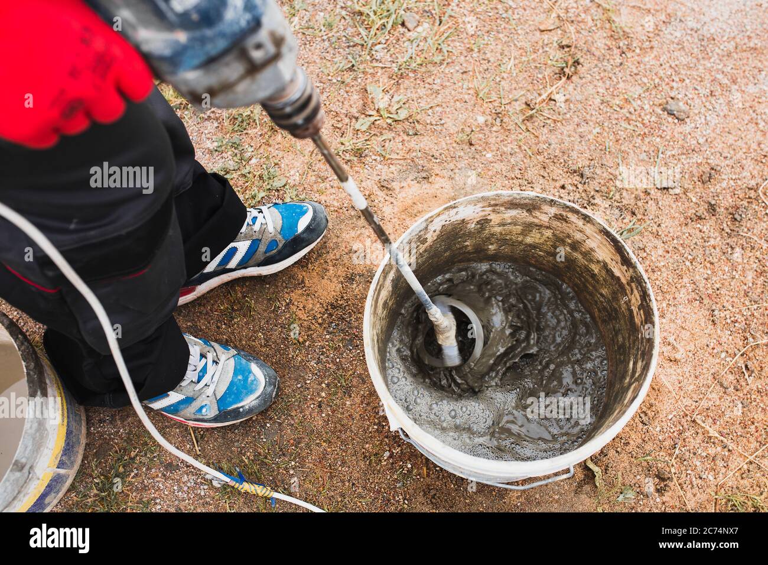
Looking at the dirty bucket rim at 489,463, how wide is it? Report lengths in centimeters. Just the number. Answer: 31.4
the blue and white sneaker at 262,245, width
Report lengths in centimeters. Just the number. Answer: 10.7
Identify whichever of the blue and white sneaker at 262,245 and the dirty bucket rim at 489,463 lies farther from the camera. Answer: blue and white sneaker
